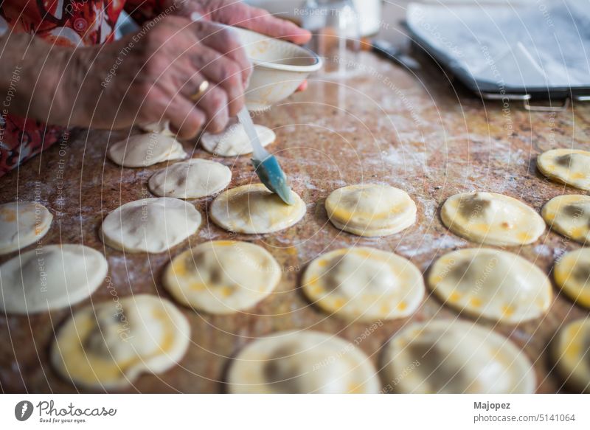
End to end, the egg-washed dough round near (454, 361) spans about 0.097 metres.
The straight-line distance between the silicone pastry brush near (265, 161) and the brush handle near (251, 134) is 0.028 metres.
